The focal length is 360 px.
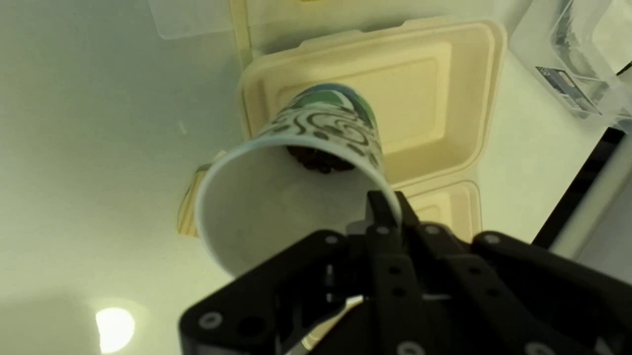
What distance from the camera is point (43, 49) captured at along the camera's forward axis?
28.1 centimetres

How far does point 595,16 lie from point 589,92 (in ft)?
0.355

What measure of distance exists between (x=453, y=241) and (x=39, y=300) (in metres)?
0.372

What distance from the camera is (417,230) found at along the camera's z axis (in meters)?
0.130

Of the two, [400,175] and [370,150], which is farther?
[400,175]

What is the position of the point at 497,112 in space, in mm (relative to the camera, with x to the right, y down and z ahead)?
(206, -77, 418)

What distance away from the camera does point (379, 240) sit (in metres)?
0.122

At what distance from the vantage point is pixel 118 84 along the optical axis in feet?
0.988

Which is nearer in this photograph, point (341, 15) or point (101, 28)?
point (101, 28)

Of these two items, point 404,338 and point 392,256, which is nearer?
point 404,338

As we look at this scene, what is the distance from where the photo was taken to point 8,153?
11.50 inches

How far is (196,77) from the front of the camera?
31.7cm

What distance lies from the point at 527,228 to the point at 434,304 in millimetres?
459

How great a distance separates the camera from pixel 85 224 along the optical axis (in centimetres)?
32.2

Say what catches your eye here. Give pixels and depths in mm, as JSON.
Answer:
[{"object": "box", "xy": [459, 88], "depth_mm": 363}, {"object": "cut-off bin", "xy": [537, 46], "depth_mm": 399}, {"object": "cup", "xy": [340, 125], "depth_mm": 165}]

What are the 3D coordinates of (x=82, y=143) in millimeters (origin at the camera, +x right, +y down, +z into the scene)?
(-199, -30, 305)

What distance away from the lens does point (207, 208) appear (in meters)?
0.160

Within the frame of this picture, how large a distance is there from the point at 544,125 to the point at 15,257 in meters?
0.570
